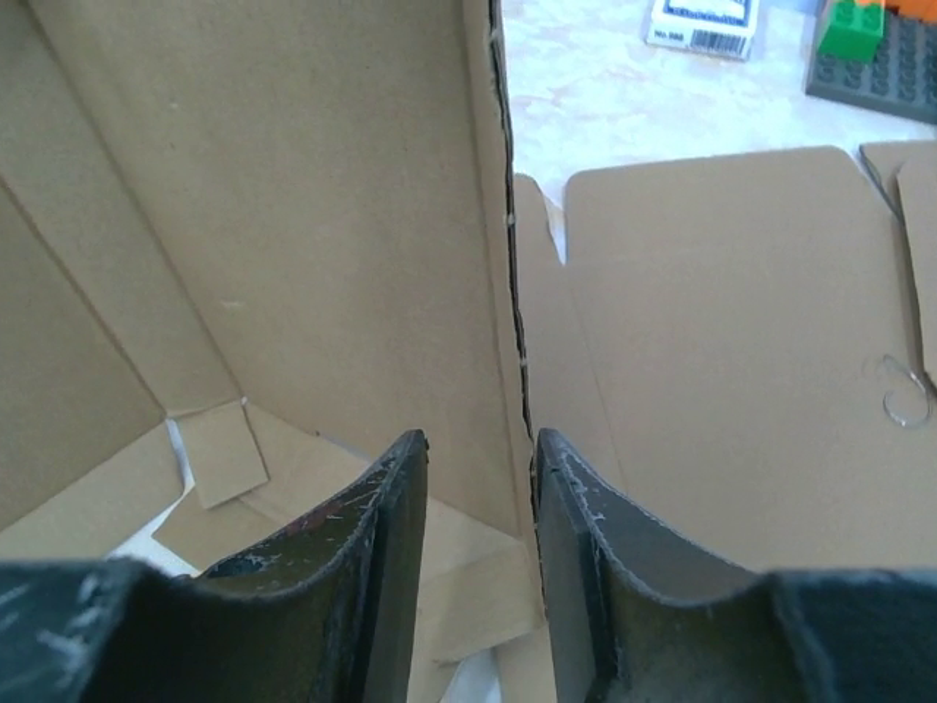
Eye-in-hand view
Projected onto the approach axis, the distance from the fingertips to the box near 725,32 comes to 33.1cm.
To be in line with the box near 725,32, the fingertips should slide 14.8cm to the right.
